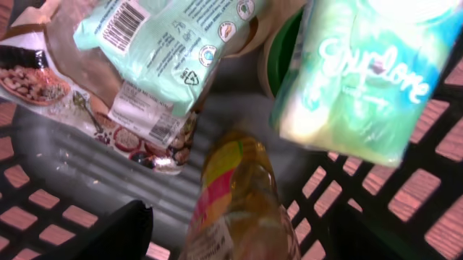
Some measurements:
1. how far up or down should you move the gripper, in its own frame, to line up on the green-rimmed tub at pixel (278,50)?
Up by 5.7 cm.
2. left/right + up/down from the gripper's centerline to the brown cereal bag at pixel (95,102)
Left by 10.3 cm; up by 1.4 cm.
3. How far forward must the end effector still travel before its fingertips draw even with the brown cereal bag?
9.7 cm.
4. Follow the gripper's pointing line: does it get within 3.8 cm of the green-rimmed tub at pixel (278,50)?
No.
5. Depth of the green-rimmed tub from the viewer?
11.2 cm.
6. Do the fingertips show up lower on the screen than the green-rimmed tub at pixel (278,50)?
Yes.
